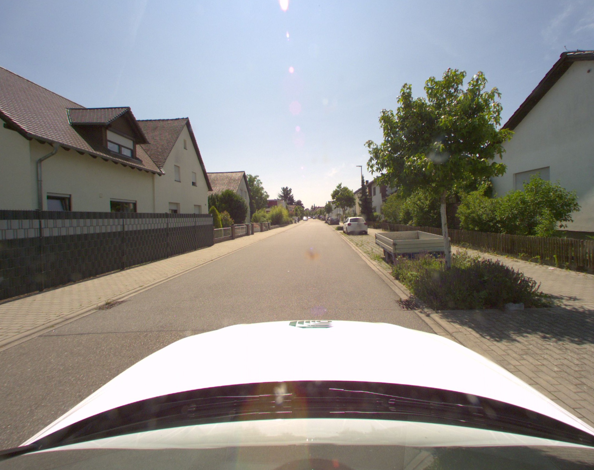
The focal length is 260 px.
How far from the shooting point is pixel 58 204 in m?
10.5

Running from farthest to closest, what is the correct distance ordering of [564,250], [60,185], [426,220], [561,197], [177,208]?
[177,208] > [426,220] > [60,185] > [561,197] > [564,250]

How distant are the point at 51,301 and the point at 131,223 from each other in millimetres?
4118

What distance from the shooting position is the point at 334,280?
6501mm

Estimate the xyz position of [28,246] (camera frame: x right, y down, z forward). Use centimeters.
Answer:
(-591, 23, 609)

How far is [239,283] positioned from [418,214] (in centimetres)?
1346

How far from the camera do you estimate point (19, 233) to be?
5.92 m

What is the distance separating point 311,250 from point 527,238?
7.71 meters

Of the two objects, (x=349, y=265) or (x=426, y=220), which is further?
(x=426, y=220)

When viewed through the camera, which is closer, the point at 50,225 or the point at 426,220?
the point at 50,225

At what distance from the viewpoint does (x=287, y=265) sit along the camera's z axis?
28.0 feet

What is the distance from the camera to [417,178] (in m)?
5.49

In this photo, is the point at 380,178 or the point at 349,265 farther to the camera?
the point at 349,265

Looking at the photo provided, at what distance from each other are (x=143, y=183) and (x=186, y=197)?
5.17m

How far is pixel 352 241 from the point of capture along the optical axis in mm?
15370

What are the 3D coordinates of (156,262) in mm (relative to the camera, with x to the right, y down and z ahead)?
(-5263, 988, 10177)

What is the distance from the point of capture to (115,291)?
20.4ft

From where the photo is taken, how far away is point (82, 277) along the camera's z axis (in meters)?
7.38

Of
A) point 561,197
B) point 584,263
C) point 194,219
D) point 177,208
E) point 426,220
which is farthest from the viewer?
point 177,208

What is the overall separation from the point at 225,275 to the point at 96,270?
3665 mm

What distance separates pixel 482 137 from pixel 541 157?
8.49 m

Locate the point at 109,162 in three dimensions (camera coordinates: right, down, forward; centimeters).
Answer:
(-883, -339, 1265)

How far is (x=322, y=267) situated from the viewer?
8153 mm
